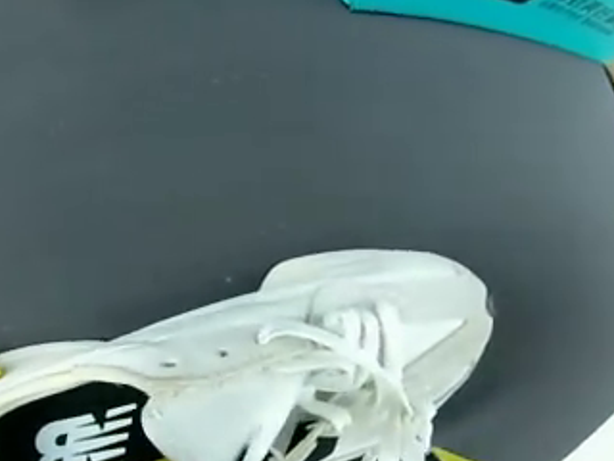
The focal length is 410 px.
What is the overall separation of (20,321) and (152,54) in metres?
0.175

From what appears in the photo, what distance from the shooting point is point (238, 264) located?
221 mm

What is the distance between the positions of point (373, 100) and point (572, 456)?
5.626 ft

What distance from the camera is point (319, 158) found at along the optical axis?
0.247 m

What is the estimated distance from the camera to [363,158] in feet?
0.841

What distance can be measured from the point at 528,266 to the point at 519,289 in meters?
0.023

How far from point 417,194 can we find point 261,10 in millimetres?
168

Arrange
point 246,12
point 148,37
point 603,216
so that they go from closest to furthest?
point 148,37
point 246,12
point 603,216

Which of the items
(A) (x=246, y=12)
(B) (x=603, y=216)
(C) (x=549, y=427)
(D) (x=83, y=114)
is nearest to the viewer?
(D) (x=83, y=114)

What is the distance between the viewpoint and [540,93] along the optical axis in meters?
0.336

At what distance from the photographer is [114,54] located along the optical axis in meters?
0.220

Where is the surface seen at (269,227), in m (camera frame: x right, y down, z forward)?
(-0.021, -0.002, 0.229)

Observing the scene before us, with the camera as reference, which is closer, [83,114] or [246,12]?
[83,114]

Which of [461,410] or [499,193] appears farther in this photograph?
[499,193]

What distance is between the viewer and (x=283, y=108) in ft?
0.808

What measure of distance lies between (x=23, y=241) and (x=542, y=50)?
1.576 ft

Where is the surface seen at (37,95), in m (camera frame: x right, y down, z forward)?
(-0.163, -0.092, 0.201)

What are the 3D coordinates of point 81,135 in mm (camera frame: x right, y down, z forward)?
(-129, -60, 206)

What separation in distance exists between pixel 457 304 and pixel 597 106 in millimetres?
378

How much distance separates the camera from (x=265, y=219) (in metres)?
0.230

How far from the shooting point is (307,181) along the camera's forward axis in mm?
242

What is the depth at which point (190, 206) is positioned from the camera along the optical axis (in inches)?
8.60
